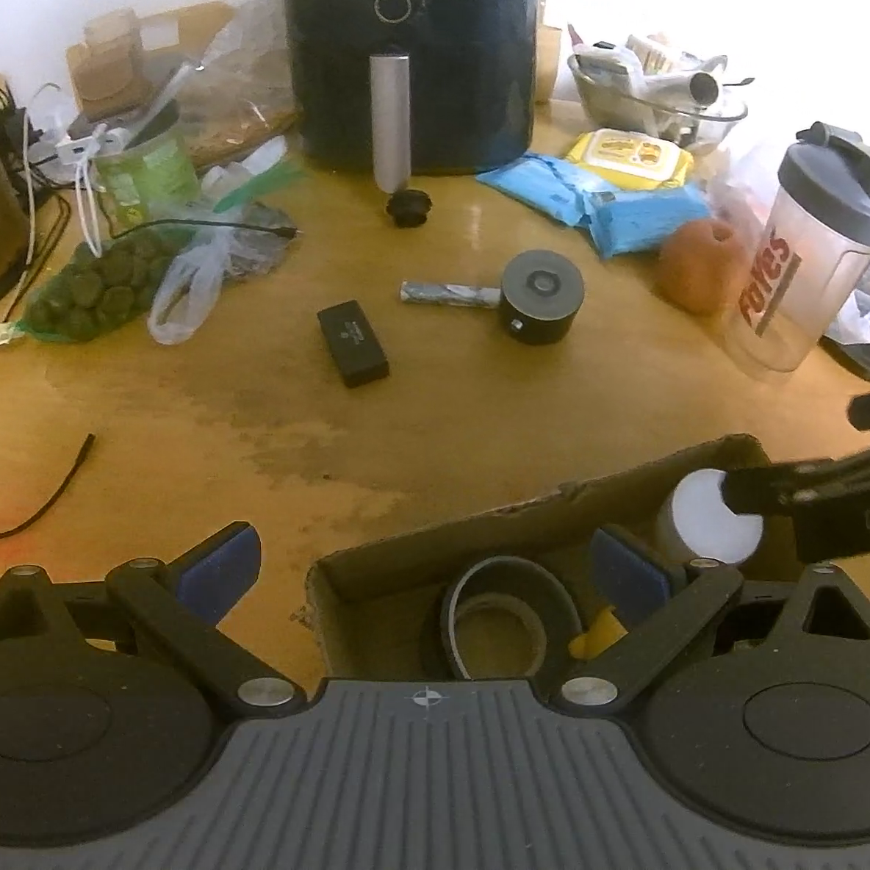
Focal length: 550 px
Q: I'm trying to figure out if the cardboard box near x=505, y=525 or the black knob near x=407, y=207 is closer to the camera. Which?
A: the cardboard box
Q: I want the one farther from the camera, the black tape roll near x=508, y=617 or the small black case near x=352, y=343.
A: the small black case
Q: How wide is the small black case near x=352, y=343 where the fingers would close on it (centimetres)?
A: 3.5 centimetres
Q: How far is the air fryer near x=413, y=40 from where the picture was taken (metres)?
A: 0.401 metres
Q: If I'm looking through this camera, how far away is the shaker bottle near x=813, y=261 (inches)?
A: 10.8 inches
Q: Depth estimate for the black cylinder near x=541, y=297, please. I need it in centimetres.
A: 35.8 centimetres
